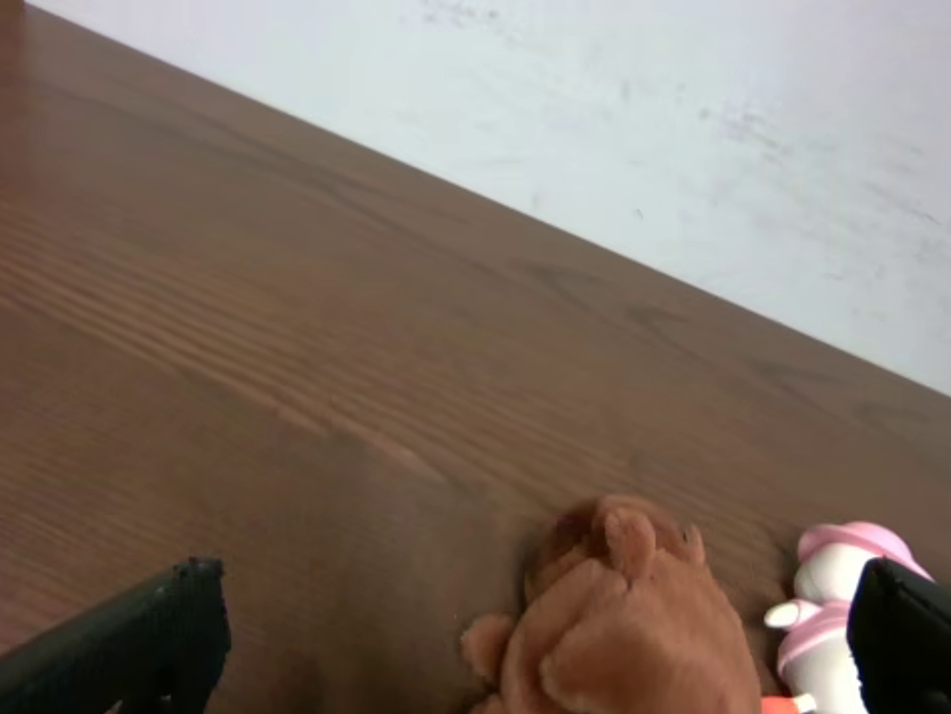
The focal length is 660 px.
Measured against the claw, the plush at (620,652) lies right.
The forward distance from the fingertips along the tool axis to the plush at (620,652) is 6 centimeters.
In my own camera frame, to point at the plush at (620,652) I have to go down.
